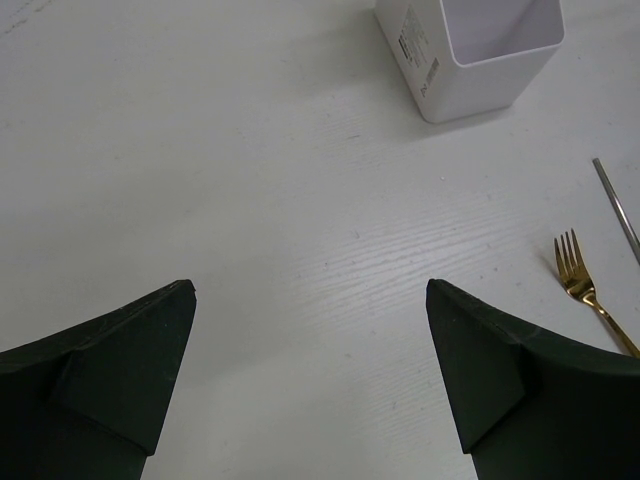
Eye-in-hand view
Counting only the direction the gripper points, the fork is ahead of the jaw tips by 86 mm.
The side-to-side move that centers the gripper on the fork is 203 mm to the right.
